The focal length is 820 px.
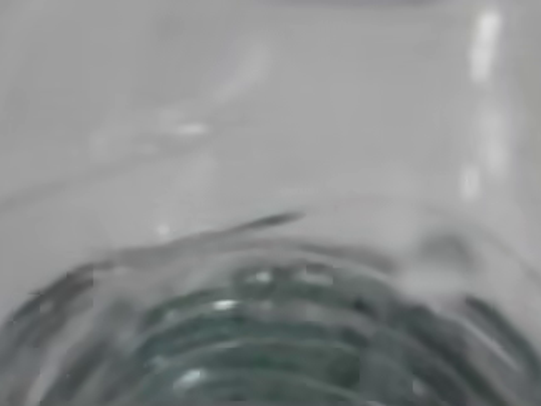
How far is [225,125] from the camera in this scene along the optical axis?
31.1cm

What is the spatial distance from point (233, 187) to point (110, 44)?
102 mm

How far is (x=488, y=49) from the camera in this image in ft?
1.18

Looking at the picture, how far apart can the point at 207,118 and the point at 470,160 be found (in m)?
0.10

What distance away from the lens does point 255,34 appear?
35.7cm

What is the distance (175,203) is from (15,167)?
0.192ft

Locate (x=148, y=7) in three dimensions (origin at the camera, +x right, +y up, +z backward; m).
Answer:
(-0.054, 0.086, -0.365)

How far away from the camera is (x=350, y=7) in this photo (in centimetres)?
37.9

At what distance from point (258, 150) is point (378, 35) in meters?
0.10

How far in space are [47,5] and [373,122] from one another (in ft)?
0.50

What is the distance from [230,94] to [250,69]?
0.75 inches

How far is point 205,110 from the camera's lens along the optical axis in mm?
318

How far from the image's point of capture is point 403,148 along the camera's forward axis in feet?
1.00

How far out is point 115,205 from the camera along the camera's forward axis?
0.27 meters

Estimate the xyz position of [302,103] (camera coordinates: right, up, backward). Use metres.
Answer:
(0.012, 0.039, -0.324)

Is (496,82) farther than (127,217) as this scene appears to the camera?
Yes

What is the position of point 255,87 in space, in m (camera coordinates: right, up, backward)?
(-0.006, 0.046, -0.330)

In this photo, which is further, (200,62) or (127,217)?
(200,62)

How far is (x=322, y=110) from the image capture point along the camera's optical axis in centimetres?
32.1

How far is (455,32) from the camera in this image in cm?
36.8

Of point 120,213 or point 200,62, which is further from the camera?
point 200,62
